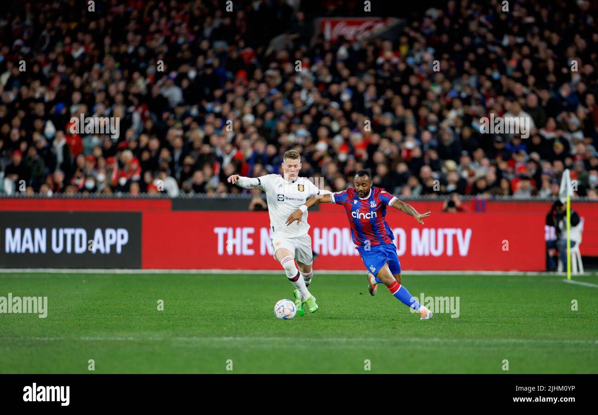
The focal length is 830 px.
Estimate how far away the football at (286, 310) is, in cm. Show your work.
Edges: (273, 309), (296, 309)
True size ≈ 28.0 cm
Apparent size = 296 - 273 = 23 px
Depth = focal length * true size / apparent size = 830 * 28.0 / 23 = 1010.4 cm
